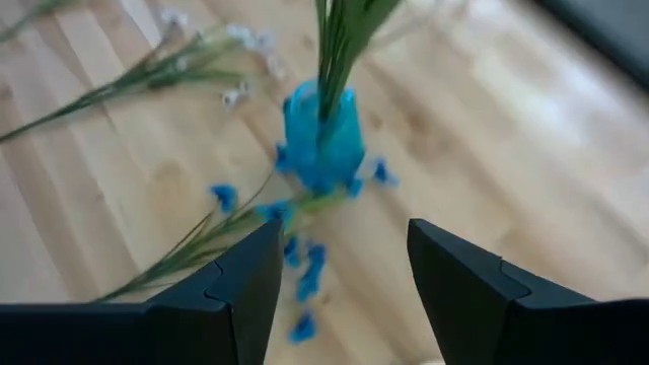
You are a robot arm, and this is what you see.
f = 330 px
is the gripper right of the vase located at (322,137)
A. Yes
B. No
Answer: A.
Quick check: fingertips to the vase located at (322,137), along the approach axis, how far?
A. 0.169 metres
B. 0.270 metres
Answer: A.
